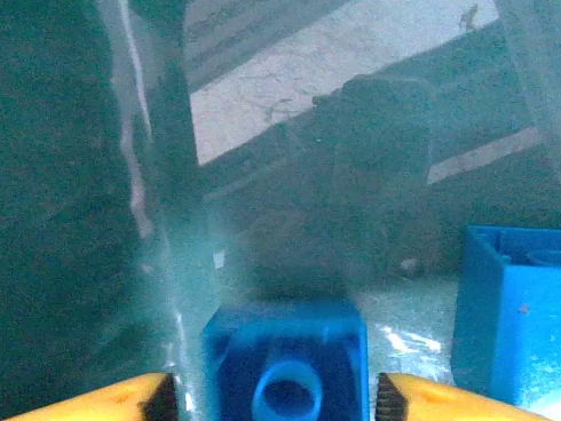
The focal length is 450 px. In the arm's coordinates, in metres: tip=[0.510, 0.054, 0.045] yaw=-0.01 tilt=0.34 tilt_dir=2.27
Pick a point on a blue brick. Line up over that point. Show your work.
Blue brick: at (286, 398)
Going straight down, the gripper lands at: (278, 395)
Offset right in the picture ~ 0.001 m
Offset up in the picture ~ -0.002 m
Picture right, in the arm's axes = (cos(yaw), sin(yaw)) = (cos(-0.01), sin(-0.01)) = (1.000, -0.010)
Picture up, in the arm's axes = (-sin(yaw), cos(yaw)) = (0.010, 1.000)
Move = offset right * picture right + offset up * picture up = 0.001 * (1.000, -0.010) + (-0.002) * (0.010, 1.000) = (0.001, -0.002) m
Goal = tip + move = (0.510, 0.054) + (0.001, -0.002) = (0.511, 0.052) m
Length of the move = sqrt(0.001**2 + (-0.002)**2) = 0.002 m
Already lined up (within 0.02 m)? 0.002 < 0.02, so yes
